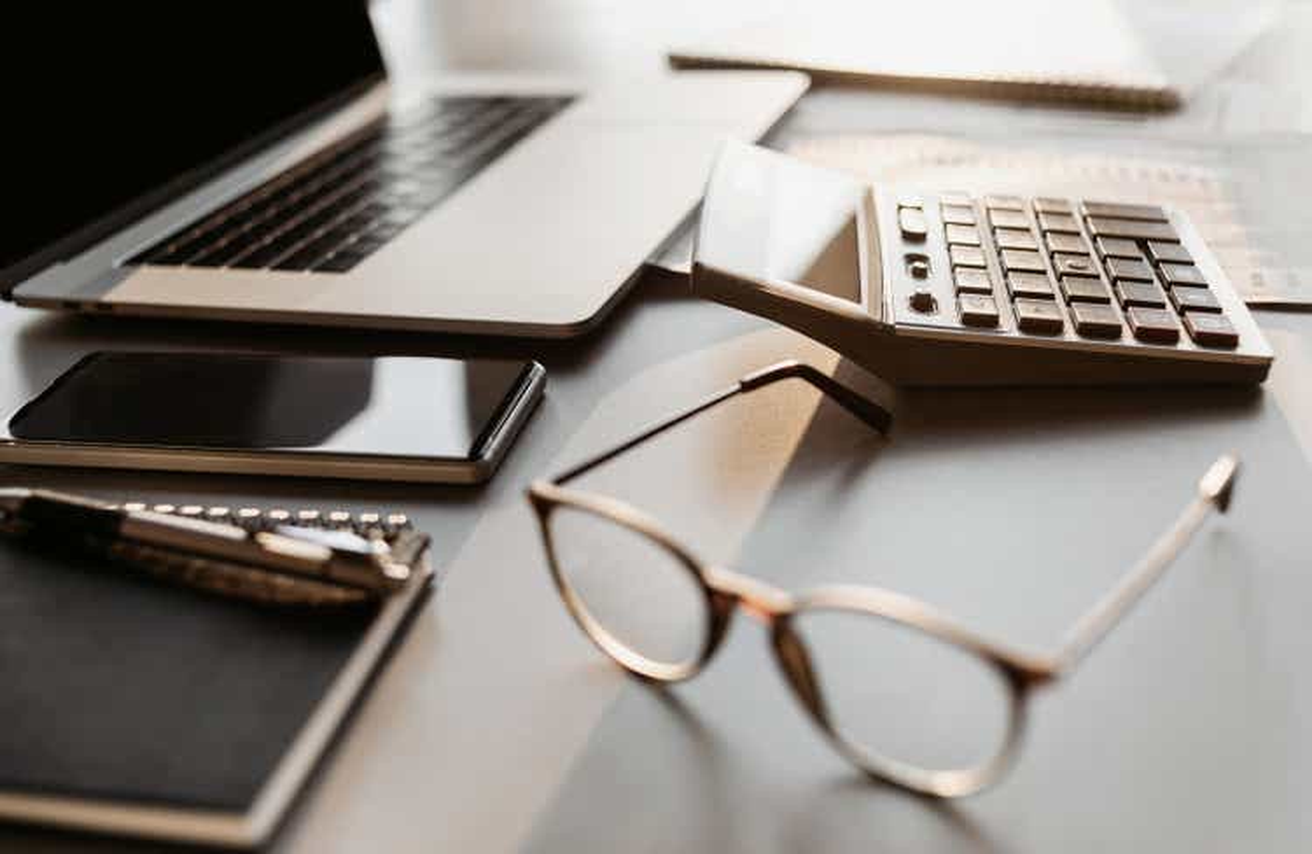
the calculator at pixel (971, 279) longest dimension: 170 mm.
3D distance between the laptop keyboard at pixel (355, 191) and the calculator at pixel (971, 279): 275 mm.
real length of the eyeglasses: 124 mm.
the eyeglass nose bridge length estimate: 21 mm.
